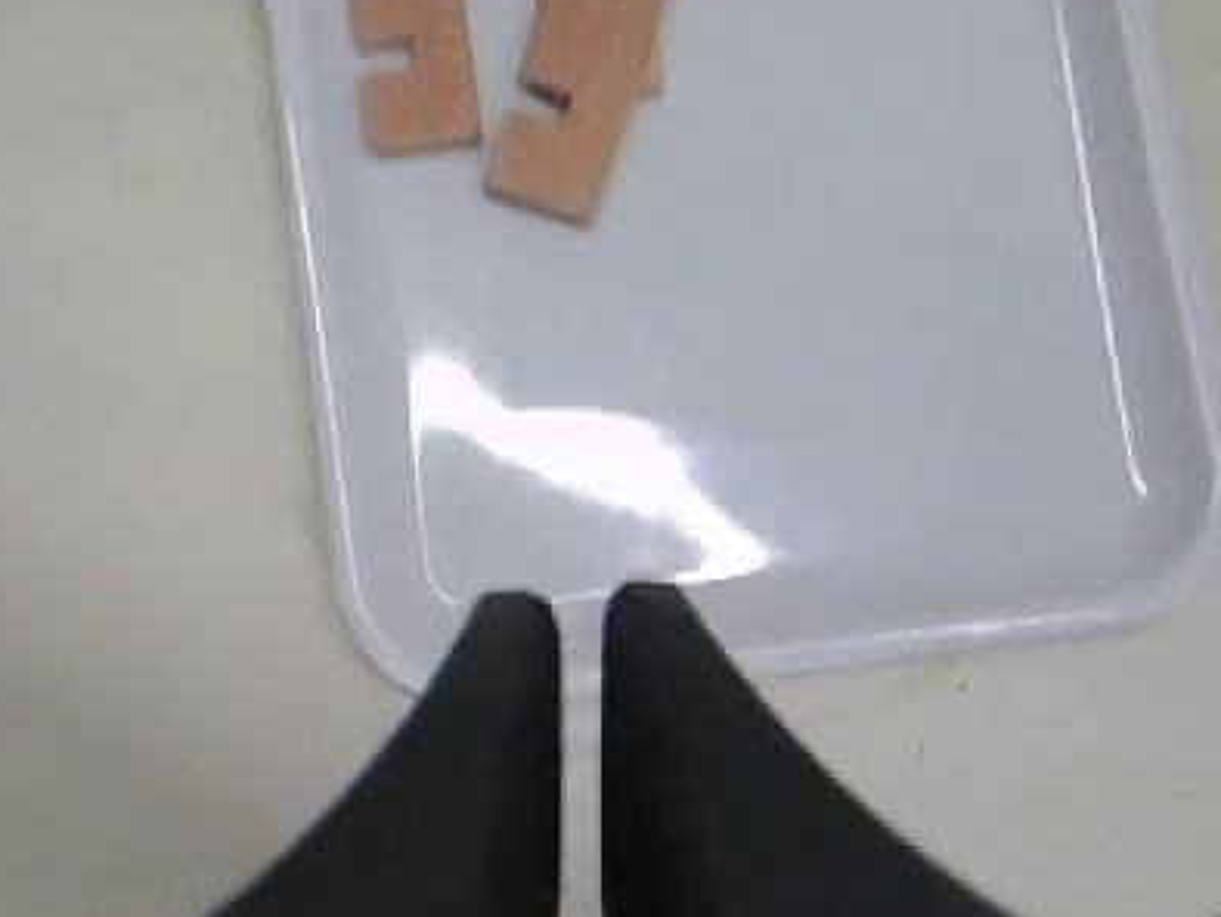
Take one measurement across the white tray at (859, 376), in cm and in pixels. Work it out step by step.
Actual size ≈ 19.5 cm
Edges: (297, 193), (1161, 88)
Apparent size = √((1161 − 297)² + (193 − 88)²) = 870 px
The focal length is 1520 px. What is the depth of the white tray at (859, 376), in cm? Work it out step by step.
Depth = focal length × actual size ÷ apparent size = 1520 × 19.5 ÷ 870 = 34.1 cm
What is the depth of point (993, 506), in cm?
33.7
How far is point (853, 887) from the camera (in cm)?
7.3
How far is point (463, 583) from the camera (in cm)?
32.9
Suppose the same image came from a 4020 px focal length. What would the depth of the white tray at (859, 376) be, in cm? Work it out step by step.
Depth = focal length × actual size ÷ apparent size = 4020 × 19.5 ÷ 870 = 90.1 cm
